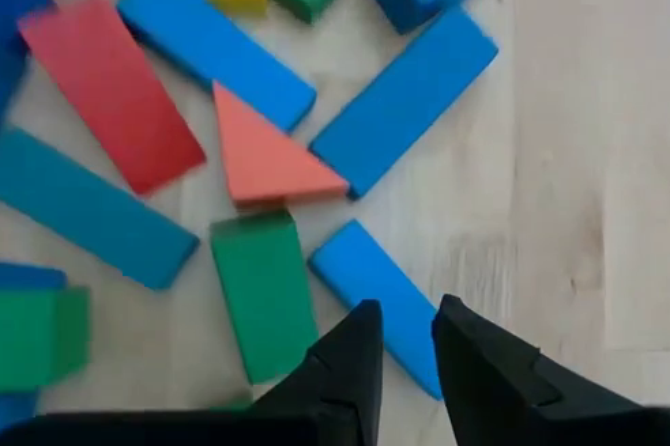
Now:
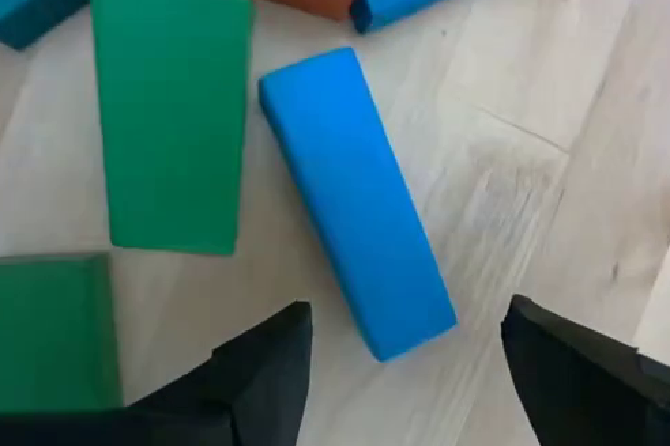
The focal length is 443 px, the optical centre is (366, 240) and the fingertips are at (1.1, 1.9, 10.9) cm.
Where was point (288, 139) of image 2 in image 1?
[337, 286]
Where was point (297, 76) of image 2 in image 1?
[332, 248]
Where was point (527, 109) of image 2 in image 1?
[473, 204]
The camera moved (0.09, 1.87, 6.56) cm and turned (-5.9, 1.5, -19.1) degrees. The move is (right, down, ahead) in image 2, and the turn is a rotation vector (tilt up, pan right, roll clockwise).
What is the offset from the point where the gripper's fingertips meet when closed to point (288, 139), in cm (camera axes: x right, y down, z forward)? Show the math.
Same point in image 1: (337, 286)
Lens distortion: small
Corrected for the turn = (337, 286) rotated by (5.9, -1.5, 19.1) degrees = (320, 227)
Parallax in y = 227 - 139 = 88 px
Pixels from centre = 227 - 240 = -13 px
Depth = (focal length × move down - pixels from centre × move ahead) / parallax = (443 × 1.87 - (-13) × 6.56) / 88 = (828.41 - (-85.28)) / 88 = 913.69 / 88 = 10.4 cm
Right of the camera = (x - centre x) × depth / focal length = (288 - 366) × 10.4 / 443 = -1.8 cm
Down from the camera = (y - centre y) × depth / focal length = (139 - 240) × 10.4 / 443 = -2.4 cm
Offset = (right, down, depth) - fingertips = (-1.8, -2.4, 10.4) - (1.1, 1.9, 10.9) = (-2.9, -4.3, -0.5) cm
Between the fingers? no
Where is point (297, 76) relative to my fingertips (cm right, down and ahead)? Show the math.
Same point in image 1: (332, 248)
Lens distortion: small
Corrected for the turn = (332, 248) rotated by (5.9, -1.5, 19.1) degrees = (327, 189)
Parallax in y = 189 - 76 = 113 px
Pixels from centre = 189 - 240 = -51 px
Depth = (focal length × move down - pixels from centre × move ahead) / parallax = (443 × 1.87 - (-51) × 6.56) / 113 = (828.41 - (-334.56)) / 113 = 1162.97 / 113 = 10.3 cm
Right of the camera = (x - centre x) × depth / focal length = (297 - 366) × 10.3 / 443 = -1.6 cm
Down from the camera = (y - centre y) × depth / focal length = (76 - 240) × 10.3 / 443 = -3.8 cm
Offset = (right, down, depth) - fingertips = (-1.6, -3.8, 10.3) - (1.1, 1.9, 10.9) = (-2.7, -5.7, -0.6) cm
Between the fingers? no
